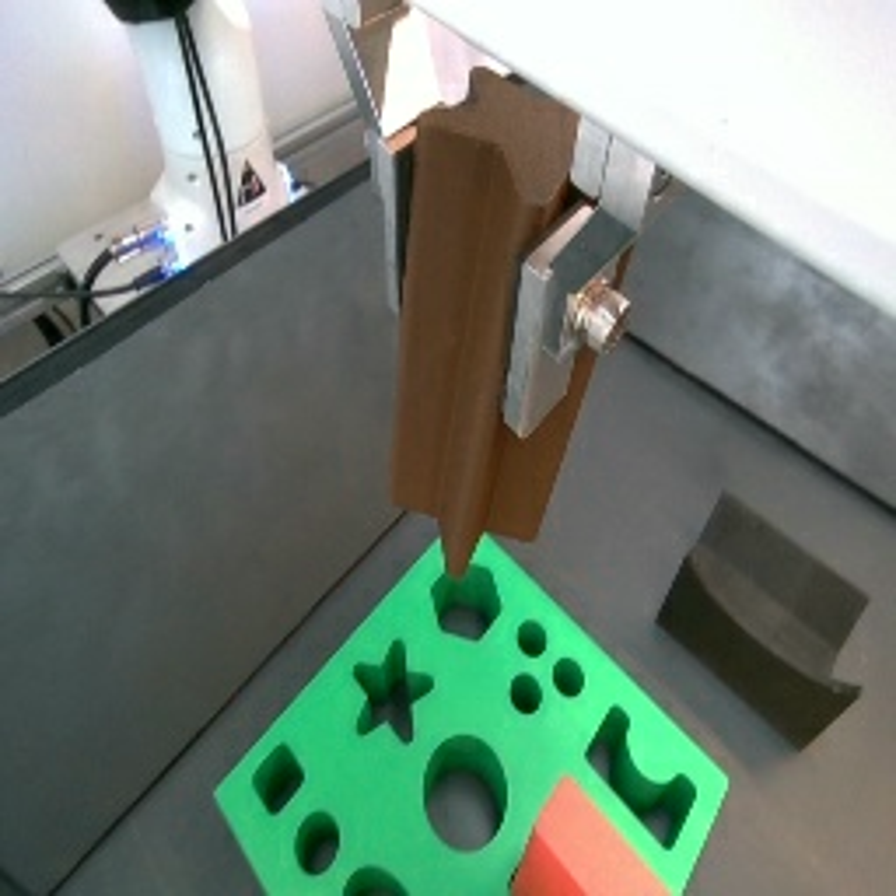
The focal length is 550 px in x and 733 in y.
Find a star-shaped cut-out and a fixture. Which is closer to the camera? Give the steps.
Star-shaped cut-out: pixel (386, 687), depth ≈ 40.4 cm
Fixture: pixel (761, 603), depth ≈ 45.3 cm
Depths: 40.4 < 45.3
Closer to the camera: star-shaped cut-out
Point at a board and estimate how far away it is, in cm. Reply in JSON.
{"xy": [474, 754], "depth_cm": 36.9}
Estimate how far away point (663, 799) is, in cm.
36.3
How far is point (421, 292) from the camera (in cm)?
14.2
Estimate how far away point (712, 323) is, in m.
0.582
